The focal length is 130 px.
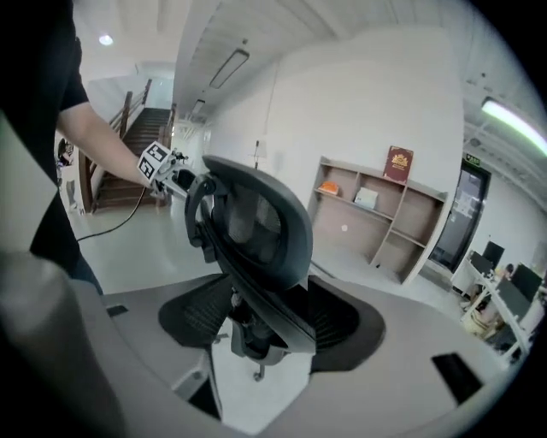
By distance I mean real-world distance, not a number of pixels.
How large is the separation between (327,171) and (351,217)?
43.5 cm

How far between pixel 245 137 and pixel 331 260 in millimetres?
2169

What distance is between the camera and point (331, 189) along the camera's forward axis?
94.5 cm

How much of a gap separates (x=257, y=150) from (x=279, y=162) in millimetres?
305

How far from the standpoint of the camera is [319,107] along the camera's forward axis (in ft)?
3.16

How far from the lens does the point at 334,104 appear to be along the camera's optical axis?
0.85m

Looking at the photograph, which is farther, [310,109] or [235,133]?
[235,133]

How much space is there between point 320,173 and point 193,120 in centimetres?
476.8

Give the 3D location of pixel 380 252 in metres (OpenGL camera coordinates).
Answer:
(0.786, -0.271, -0.744)

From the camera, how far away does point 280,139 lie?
4.572 ft

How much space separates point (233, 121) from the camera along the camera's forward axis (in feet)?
7.49

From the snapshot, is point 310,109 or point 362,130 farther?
point 310,109

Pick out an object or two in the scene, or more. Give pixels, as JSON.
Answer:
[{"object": "backrest", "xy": [273, 239]}]

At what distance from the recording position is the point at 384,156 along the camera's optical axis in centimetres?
67.6

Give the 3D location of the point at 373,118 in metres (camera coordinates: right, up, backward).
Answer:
(0.750, 0.705, -0.661)

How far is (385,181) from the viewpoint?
0.70 m

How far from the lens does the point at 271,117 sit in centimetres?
146.5

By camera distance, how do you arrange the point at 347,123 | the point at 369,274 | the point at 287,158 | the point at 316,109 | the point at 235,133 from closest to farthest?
the point at 369,274, the point at 347,123, the point at 316,109, the point at 287,158, the point at 235,133
